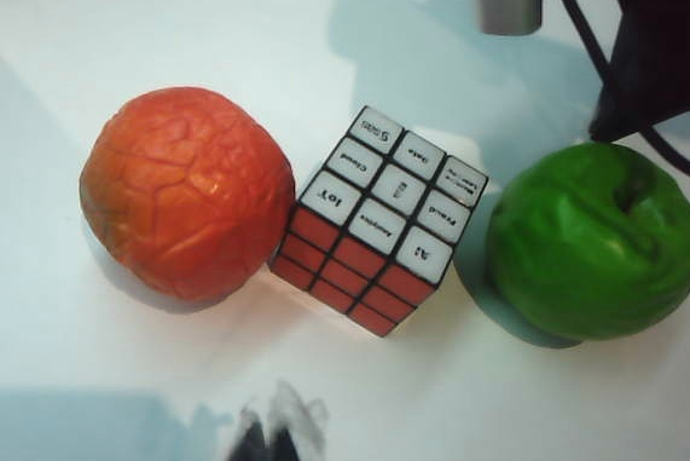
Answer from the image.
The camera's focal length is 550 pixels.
Suppose the green apple gets towed away from the orange fruit near <186, 190>. Which side of the green apple is at the back, right or left?
(A) right
(B) left
Answer: (B)
Which side of the cube near <377, 223> is the inner side, facing the green apple, in the image, left or right?
(A) left
(B) right
Answer: (B)
Sweeping your gaze from the left side of the picture, which of the orange fruit near <186, 190> or the cube near <377, 223> would you notice later?
(A) the orange fruit
(B) the cube
Answer: (B)
